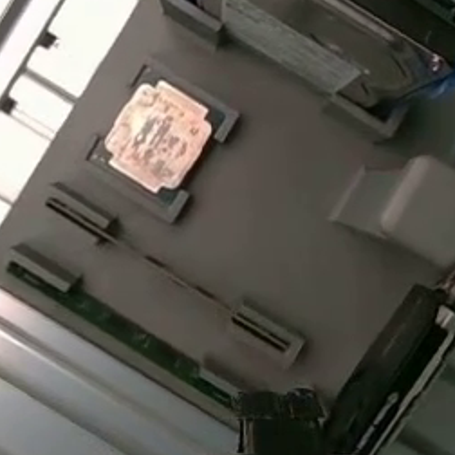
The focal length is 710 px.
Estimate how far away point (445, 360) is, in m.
0.288
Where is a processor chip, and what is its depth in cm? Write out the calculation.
Pixel: (154, 143)
Endpoints: (132, 179), (185, 95)
Size in the image = √((185 - 132)² + (179 - 95)²) = 99 px
Real size ≈ 4.9 cm
Distance = focal length × real size / size in the image = 710 × 4.9 / 99 = 35.1 cm
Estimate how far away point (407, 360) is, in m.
0.290
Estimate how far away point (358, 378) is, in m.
0.329
